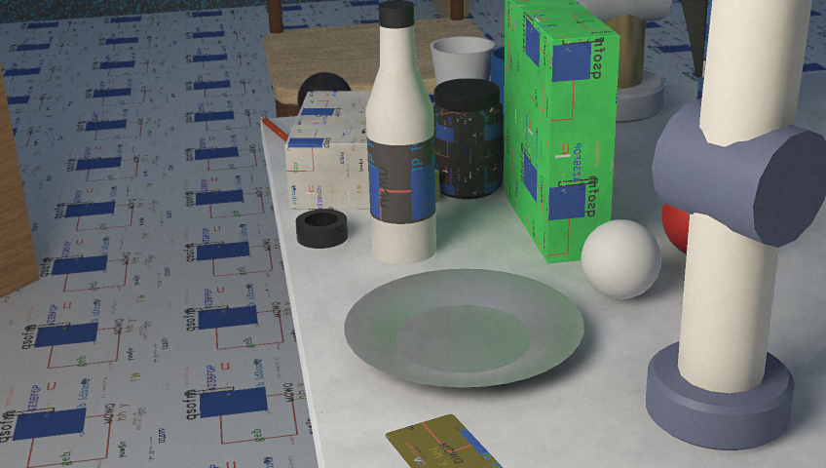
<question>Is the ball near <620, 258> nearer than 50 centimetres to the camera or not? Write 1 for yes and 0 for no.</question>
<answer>0</answer>
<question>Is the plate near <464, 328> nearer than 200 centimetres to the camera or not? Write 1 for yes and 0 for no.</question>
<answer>1</answer>
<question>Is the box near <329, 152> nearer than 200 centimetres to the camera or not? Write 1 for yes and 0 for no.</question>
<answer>1</answer>
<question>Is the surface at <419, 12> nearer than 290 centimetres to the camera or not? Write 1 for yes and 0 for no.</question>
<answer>0</answer>
